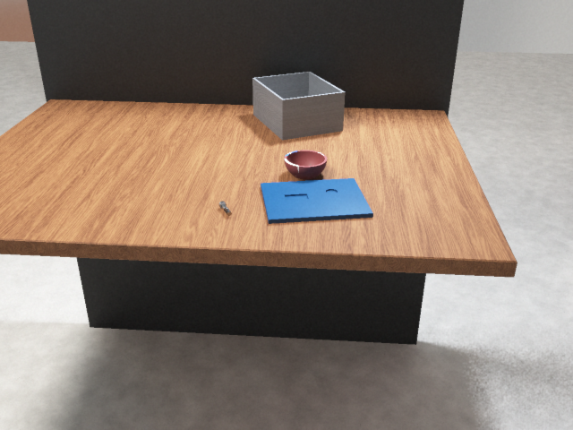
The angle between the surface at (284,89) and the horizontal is 90°.
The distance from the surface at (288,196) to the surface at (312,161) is 14 cm.
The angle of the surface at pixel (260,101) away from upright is 0°.
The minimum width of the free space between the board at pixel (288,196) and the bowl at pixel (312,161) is 1 cm.
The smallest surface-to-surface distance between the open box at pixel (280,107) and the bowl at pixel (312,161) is 15 cm.
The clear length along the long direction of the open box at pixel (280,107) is 18 cm.
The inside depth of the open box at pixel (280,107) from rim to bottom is 9 cm.
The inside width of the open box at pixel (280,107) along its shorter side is 14 cm.
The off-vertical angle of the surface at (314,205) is 90°.
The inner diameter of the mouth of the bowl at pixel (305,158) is 7 cm.
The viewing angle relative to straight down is 62°.
